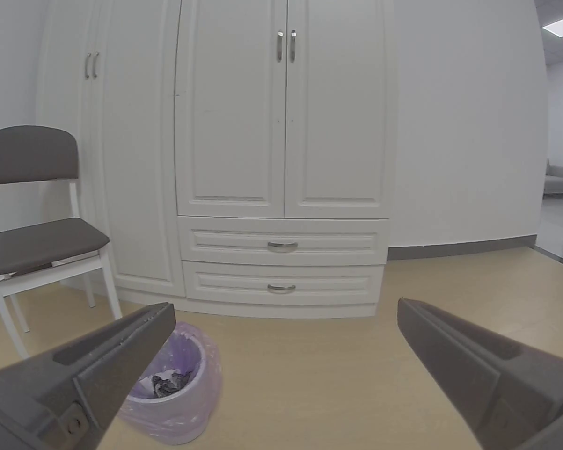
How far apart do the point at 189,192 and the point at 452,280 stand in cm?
141.9

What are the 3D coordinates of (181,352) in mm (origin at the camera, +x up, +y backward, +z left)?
(-336, -576, 252)

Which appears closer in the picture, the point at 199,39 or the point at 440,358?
the point at 440,358

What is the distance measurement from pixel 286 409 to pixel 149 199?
841 mm

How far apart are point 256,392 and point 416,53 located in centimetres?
180.0

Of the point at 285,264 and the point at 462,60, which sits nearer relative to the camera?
the point at 285,264

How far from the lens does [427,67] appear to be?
44.40 inches

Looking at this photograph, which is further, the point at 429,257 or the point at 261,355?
the point at 429,257

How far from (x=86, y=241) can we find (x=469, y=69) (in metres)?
2.113

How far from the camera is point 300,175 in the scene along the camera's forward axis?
818 mm

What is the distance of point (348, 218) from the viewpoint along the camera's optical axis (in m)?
0.857

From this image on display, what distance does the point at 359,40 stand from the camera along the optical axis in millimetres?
661

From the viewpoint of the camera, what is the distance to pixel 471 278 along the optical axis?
1204 millimetres

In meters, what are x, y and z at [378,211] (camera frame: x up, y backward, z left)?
(0.044, -0.847, -0.353)

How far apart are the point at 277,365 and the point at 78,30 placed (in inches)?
61.21

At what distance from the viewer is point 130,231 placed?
907mm

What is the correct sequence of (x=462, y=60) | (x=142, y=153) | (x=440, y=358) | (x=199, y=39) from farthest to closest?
(x=462, y=60)
(x=142, y=153)
(x=199, y=39)
(x=440, y=358)

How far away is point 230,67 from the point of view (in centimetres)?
70.5

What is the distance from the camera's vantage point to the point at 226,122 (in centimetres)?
76.8

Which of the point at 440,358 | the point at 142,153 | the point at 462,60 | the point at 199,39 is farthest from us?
the point at 462,60

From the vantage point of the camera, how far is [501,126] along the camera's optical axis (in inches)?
47.60

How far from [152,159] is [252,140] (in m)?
0.385

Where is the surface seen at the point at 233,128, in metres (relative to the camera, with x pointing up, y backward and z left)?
(0.323, -0.774, 0.165)
